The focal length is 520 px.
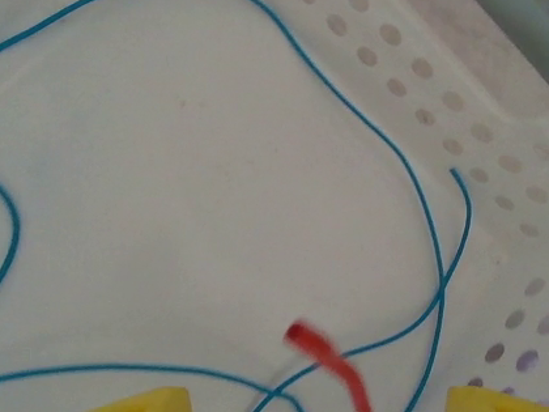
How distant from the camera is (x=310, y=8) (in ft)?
0.577

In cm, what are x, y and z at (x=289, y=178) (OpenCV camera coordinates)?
(0.6, -1.0, 18.3)

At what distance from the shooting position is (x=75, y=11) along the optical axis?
171 mm

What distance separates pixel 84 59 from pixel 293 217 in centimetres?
8.5

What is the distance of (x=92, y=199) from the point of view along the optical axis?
166 mm

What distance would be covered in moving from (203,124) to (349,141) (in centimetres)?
5.4

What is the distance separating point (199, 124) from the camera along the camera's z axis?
17.7 centimetres

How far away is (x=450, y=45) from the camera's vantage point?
149 mm

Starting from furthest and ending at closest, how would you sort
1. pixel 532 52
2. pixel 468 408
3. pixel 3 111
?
pixel 3 111 > pixel 532 52 > pixel 468 408

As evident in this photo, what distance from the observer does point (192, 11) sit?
181 mm

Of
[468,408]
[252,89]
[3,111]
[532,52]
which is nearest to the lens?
[468,408]

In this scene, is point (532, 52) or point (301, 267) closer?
point (532, 52)

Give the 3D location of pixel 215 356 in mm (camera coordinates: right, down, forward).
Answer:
(-19, 49, 169)

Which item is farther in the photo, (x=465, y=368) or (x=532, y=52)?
(x=465, y=368)

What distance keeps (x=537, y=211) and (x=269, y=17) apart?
118 millimetres

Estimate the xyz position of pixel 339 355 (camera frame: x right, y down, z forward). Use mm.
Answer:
(23, 53, 180)

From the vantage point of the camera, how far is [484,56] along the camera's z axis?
0.143 m

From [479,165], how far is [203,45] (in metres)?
0.106

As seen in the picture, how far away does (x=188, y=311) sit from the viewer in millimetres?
169

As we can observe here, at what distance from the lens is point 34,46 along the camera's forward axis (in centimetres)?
16.6

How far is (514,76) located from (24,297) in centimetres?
15.7

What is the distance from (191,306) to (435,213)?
0.098m

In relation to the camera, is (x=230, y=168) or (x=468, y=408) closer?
(x=468, y=408)
